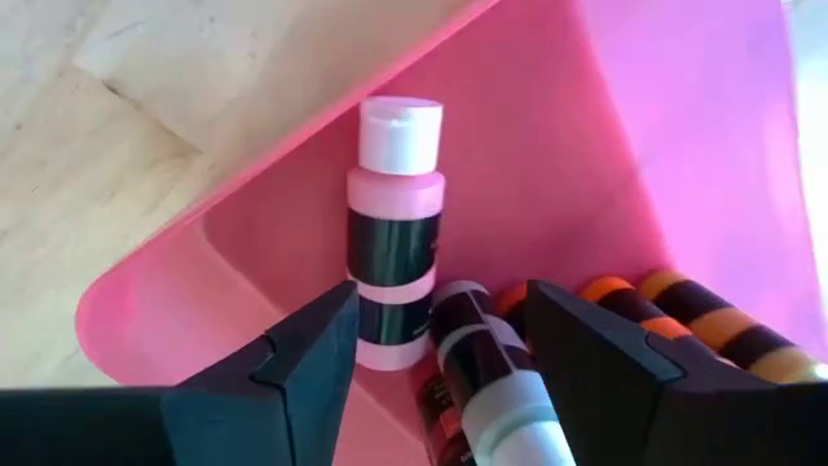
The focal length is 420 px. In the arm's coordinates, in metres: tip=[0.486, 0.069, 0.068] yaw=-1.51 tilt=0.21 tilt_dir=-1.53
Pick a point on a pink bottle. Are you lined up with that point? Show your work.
Pink bottle: at (393, 233)
Where the gripper would land: (419, 246)
Error right in the picture ≈ -0.009 m
Error up in the picture ≈ 0.006 m
Picture right, in the arm's axes = (cos(yaw), sin(yaw)) = (cos(-1.51), sin(-1.51)) = (0.061, -0.998)
Picture up, in the arm's axes = (-sin(yaw), cos(yaw)) = (0.998, 0.061)
Move = error right · picture right + error up · picture up = -0.009 · (0.061, -0.998) + 0.006 · (0.998, 0.061) = (0.005, 0.009) m
Target = tip + move = (0.486, 0.069) + (0.005, 0.009) = (0.491, 0.078) m
Distance to move = √(0.005² + 0.009²) = 0.010 m
Lined up (within 0.02 m)? 0.010 < 0.02, so yes
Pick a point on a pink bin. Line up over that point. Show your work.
Pink bin: at (725, 141)
Where the gripper would land: (419, 246)
Error right in the picture ≈ 0.157 m
Error up in the picture ≈ 0.026 m
Picture right, in the arm's axes = (cos(yaw), sin(yaw)) = (cos(-1.51), sin(-1.51)) = (0.061, -0.998)
Picture up, in the arm's axes = (-sin(yaw), cos(yaw)) = (0.998, 0.061)
Move = error right · picture right + error up · picture up = 0.157 · (0.061, -0.998) + 0.026 · (0.998, 0.061) = (0.036, -0.155) m
Target = tip + move = (0.486, 0.069) + (0.036, -0.155) = (0.522, -0.086) m
Distance to move = √(0.036² + (-0.155)²) = 0.159 m
Lined up before the move (within 0.02 m)? 0.159 ≥ 0.02, so no
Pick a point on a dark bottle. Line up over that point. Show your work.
Dark bottle: at (485, 382)
Where the gripper would land: (419, 246)
Error right in the picture ≈ 0.018 m
Error up in the picture ≈ -0.040 m
Picture right, in the arm's axes = (cos(yaw), sin(yaw)) = (cos(-1.51), sin(-1.51)) = (0.061, -0.998)
Picture up, in the arm's axes = (-sin(yaw), cos(yaw)) = (0.998, 0.061)
Move = error right · picture right + error up · picture up = 0.018 · (0.061, -0.998) + (-0.040) · (0.998, 0.061) = (-0.039, -0.020) m
Target = tip + move = (0.486, 0.069) + (-0.039, -0.020) = (0.447, 0.049) m
Distance to move = √((-0.039)² + (-0.020)²) = 0.044 m
Lined up before the move (within 0.02 m)? 0.044 ≥ 0.02, so no
